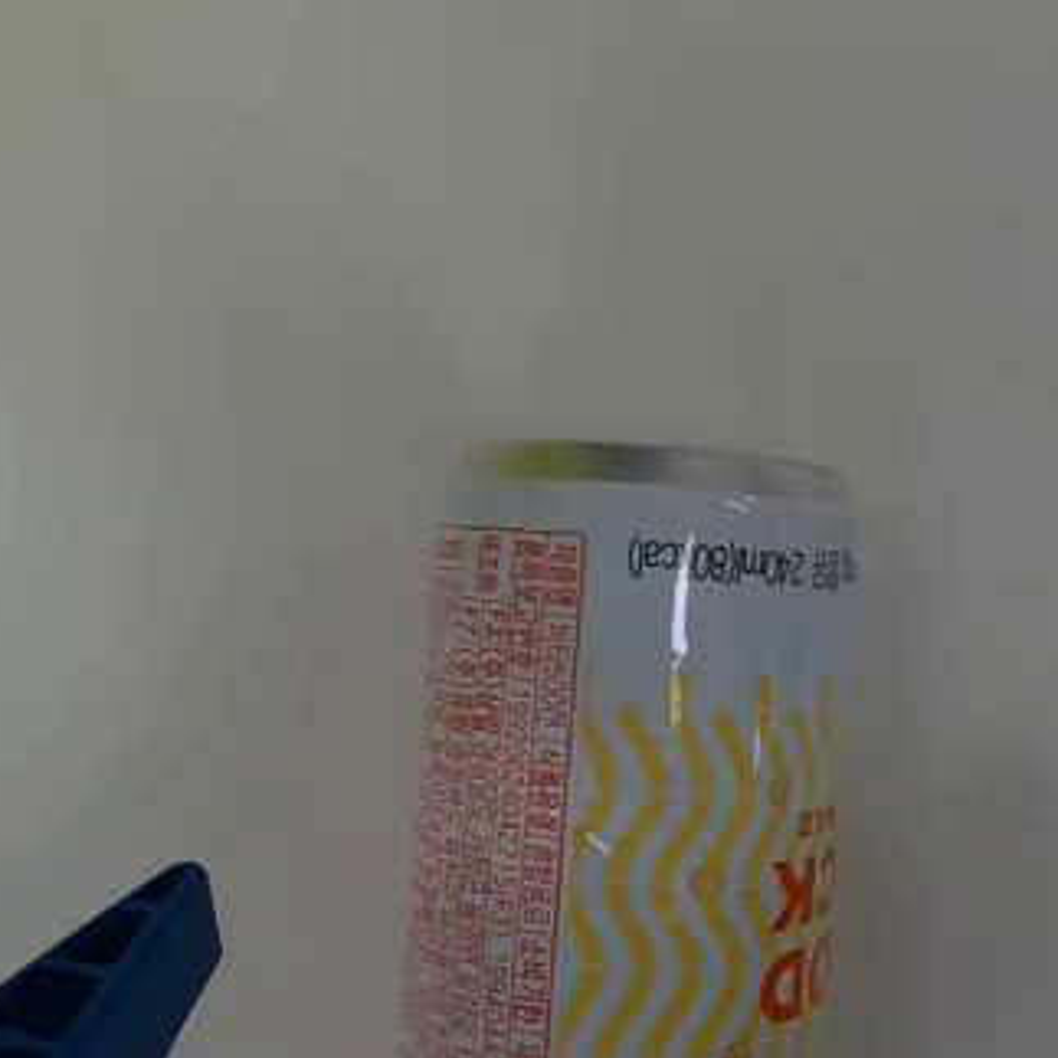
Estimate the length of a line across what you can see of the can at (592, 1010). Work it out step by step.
Real span ~ 4.8 cm
Opposite edges: (403, 996), (815, 1027)
Apparent span = sqrt((815 - 403)**2 + (1027 - 996)**2) = 413 px
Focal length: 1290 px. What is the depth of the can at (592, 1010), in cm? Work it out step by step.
Distance = focal length * real span / apparent span = 1290 * 4.8 / 413 = 15.0 cm
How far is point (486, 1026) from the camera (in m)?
0.140
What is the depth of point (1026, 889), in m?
0.180
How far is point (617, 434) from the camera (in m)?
0.188
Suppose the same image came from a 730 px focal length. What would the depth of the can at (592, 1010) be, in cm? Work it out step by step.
Distance = focal length * real span / apparent span = 730 * 4.8 / 413 = 8.5 cm
